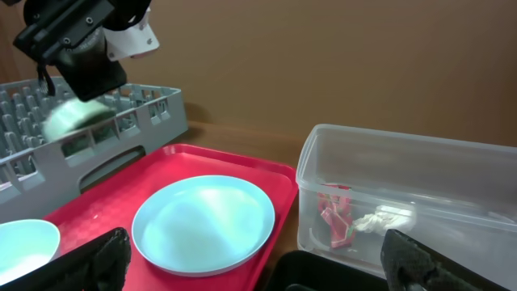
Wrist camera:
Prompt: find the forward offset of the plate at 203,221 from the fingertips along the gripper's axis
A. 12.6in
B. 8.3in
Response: B.

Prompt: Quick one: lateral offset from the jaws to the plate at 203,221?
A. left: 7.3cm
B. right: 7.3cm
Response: A.

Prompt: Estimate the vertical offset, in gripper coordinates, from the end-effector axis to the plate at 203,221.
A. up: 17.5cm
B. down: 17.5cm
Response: B.

